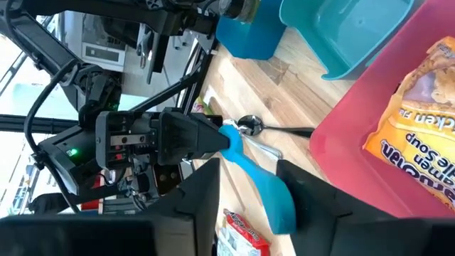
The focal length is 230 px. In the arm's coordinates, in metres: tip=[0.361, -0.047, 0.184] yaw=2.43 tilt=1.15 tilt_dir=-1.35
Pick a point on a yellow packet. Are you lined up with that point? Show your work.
Yellow packet: at (411, 141)
Where the gripper would land if lowered straight down: (413, 172)
Gap right in the picture ≈ 0.003 m
Gap up in the picture ≈ 0.024 m
Picture right, in the arm's axes = (cos(yaw), sin(yaw)) = (cos(2.43), sin(2.43)) = (-0.757, 0.653)
Picture up, in the arm's axes = (-sin(yaw), cos(yaw)) = (-0.653, -0.757)
Move = gap right * picture right + gap up * picture up = 0.003 * (-0.757, 0.653) + 0.024 * (-0.653, -0.757) = (-0.018, -0.016) m
New position = tip + move = (0.361, -0.047) + (-0.018, -0.016) = (0.343, -0.063) m
Length of the move = sqrt((-0.018)^2 + (-0.016)^2) = 0.024 m
Lined up (within 0.02 m)? 0.024 >= 0.02, so no
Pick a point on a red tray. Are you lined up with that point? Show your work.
Red tray: at (375, 181)
Where the gripper would land if lowered straight down: (413, 172)
Gap right in the picture ≈ -0.047 m
Gap up in the picture ≈ -0.008 m
Picture right, in the arm's axes = (cos(yaw), sin(yaw)) = (cos(2.43), sin(2.43)) = (-0.757, 0.653)
Picture up, in the arm's axes = (-sin(yaw), cos(yaw)) = (-0.653, -0.757)
Move = gap right * picture right + gap up * picture up = -0.047 * (-0.757, 0.653) + (-0.008) * (-0.653, -0.757) = (0.041, -0.025) m
New position = tip + move = (0.361, -0.047) + (0.041, -0.025) = (0.402, -0.072) m
Length of the move = sqrt(0.041^2 + (-0.025)^2) = 0.048 m
Lined up (within 0.02 m)? 0.048 >= 0.02, so no
